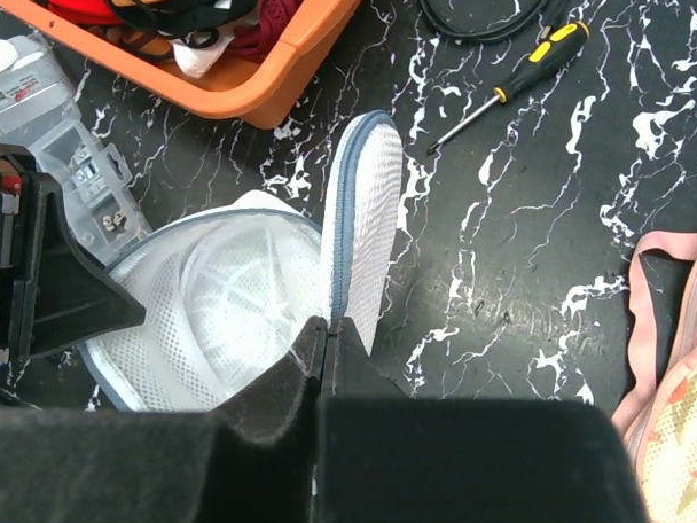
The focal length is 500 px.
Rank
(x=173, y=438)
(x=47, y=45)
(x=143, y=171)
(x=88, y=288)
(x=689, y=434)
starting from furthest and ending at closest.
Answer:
(x=47, y=45), (x=143, y=171), (x=689, y=434), (x=88, y=288), (x=173, y=438)

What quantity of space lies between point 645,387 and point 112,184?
47.2 cm

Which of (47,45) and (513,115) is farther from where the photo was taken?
(47,45)

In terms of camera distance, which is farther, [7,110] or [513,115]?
[513,115]

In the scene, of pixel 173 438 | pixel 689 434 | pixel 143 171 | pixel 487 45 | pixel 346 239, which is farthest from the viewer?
pixel 143 171

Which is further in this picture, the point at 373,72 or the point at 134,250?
the point at 373,72

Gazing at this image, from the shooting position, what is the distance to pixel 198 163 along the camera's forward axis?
46.1 cm

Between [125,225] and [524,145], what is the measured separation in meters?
0.358

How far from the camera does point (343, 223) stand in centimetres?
15.8

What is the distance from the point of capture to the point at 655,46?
40.1 cm

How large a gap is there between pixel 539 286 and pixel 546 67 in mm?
177

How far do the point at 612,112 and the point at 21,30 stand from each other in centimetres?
59.0

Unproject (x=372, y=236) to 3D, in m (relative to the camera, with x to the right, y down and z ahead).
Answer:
(0.008, -0.008, 0.171)

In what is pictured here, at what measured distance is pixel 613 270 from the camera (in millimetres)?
376

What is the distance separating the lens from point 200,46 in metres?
0.412

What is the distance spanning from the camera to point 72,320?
0.943 feet

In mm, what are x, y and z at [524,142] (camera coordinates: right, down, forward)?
(145, -98, 407)

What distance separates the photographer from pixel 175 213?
0.457 m

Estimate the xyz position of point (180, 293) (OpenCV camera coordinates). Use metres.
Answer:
(-0.116, 0.022, 0.343)

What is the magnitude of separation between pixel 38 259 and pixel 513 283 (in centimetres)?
31.7

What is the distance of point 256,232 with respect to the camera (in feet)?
1.114

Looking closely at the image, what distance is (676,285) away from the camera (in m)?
0.365

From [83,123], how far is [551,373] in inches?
18.02
